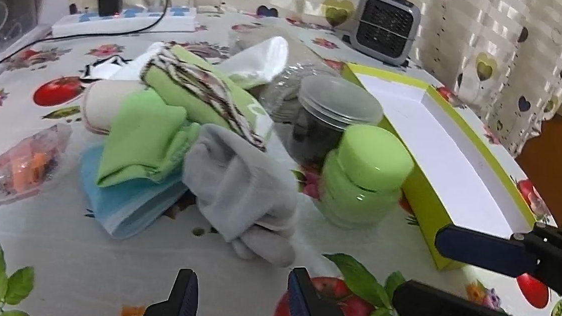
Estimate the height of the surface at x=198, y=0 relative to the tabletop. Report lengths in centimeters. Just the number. 2.4
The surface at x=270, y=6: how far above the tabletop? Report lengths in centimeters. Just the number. 2.3
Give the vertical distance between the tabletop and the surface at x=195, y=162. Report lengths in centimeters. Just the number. 4.5
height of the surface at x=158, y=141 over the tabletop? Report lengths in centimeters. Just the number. 5.0
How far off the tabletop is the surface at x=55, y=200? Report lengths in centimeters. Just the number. 0.0
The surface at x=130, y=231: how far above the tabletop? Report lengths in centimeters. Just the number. 0.0
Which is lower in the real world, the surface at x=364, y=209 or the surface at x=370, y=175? surface at x=364, y=209
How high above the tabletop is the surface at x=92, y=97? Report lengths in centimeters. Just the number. 3.8
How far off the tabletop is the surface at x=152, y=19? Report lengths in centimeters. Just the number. 2.0
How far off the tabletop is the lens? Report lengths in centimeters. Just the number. 16.4
